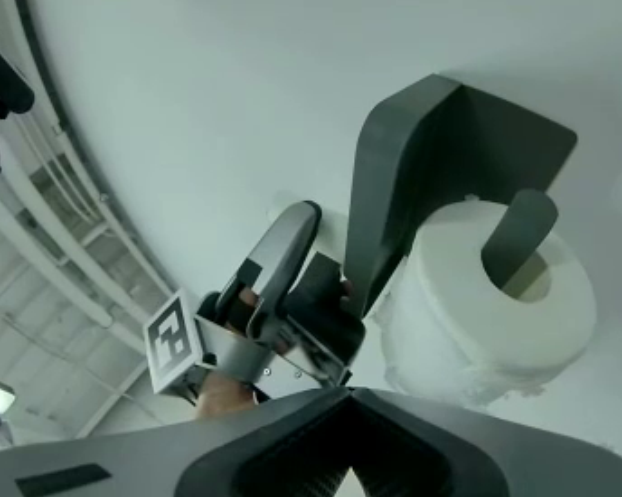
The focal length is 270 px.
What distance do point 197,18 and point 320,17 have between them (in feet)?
0.490

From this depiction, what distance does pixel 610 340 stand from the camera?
0.485ft

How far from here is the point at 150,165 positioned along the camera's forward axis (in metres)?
0.562

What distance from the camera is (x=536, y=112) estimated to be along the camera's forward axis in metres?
0.110

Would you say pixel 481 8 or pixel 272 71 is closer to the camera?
pixel 481 8

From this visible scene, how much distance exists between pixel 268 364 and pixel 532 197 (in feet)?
0.589

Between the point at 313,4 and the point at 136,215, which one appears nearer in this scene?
the point at 313,4

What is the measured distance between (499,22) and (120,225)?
1.608m

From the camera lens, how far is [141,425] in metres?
1.828

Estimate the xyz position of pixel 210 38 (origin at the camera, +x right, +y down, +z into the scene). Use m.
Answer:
(-0.104, -0.201, 0.228)

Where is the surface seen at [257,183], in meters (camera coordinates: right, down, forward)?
(-0.067, -0.080, 0.336)

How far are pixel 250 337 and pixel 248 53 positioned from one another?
236 millimetres

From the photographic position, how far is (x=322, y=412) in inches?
3.33

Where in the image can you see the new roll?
[480,315]

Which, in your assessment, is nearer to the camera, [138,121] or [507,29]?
[507,29]

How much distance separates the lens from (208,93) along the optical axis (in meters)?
0.283

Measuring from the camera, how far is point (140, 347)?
1.723 meters

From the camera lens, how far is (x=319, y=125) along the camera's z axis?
222mm

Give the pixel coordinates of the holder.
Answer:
(434, 152)
